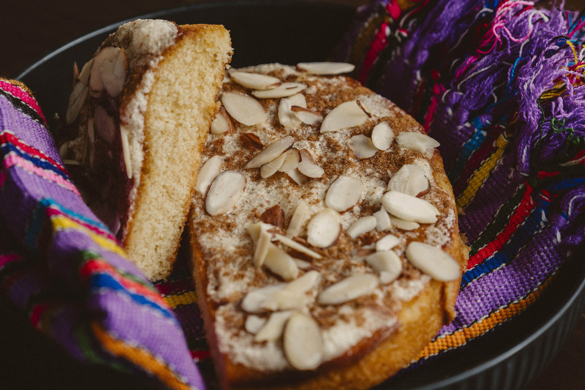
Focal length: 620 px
* **the sliced almond at (x=303, y=342) camera range:** 18.8 centimetres
* **the whole almond slice at (x=348, y=289) camera range:** 20.0 centimetres
* **the baked pastry at (x=146, y=131) camera range:** 22.4 centimetres
* **the surface at (x=283, y=128) camera range:** 26.1 centimetres
* **the surface at (x=178, y=108) camera range:** 23.3 centimetres
* **the surface at (x=246, y=113) camera range:** 26.3 centimetres
* **camera-to-surface at (x=166, y=121) distance:** 23.1 centimetres
